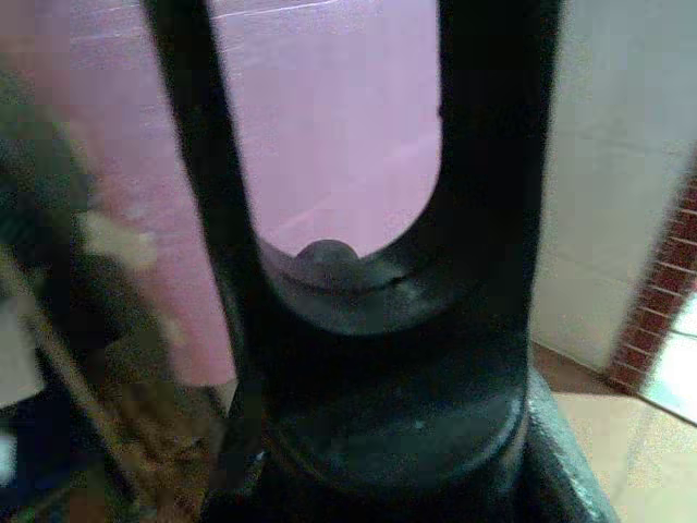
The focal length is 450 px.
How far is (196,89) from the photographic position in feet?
0.182

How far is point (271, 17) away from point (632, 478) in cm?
91.6

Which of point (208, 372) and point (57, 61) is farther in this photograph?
point (208, 372)

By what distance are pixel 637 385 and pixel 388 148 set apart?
76.2 centimetres

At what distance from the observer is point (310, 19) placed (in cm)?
37.6

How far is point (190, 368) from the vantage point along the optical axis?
41.6 centimetres

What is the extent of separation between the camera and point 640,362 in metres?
0.863

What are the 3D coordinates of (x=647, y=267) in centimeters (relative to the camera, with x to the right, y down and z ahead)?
(51.0, 1.4, 76.3)

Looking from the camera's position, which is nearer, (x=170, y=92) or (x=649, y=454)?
(x=170, y=92)

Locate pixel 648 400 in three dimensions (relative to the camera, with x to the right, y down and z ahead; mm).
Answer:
(589, 281, 878)

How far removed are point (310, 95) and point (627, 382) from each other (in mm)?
881

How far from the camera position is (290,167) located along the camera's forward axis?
412 mm

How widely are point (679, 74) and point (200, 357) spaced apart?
705 mm

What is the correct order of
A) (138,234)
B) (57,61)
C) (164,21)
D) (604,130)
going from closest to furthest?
(164,21), (57,61), (138,234), (604,130)

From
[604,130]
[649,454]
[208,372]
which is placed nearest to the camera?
[208,372]

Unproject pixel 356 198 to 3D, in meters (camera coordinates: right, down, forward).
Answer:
(0.004, -0.069, 0.499)

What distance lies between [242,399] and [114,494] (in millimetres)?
887

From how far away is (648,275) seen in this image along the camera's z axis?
30.20 inches

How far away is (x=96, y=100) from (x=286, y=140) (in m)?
0.160

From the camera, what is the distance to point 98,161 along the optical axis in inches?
11.38

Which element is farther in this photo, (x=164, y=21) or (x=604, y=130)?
(x=604, y=130)

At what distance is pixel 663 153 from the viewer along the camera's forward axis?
659 millimetres

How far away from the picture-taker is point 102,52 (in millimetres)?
267
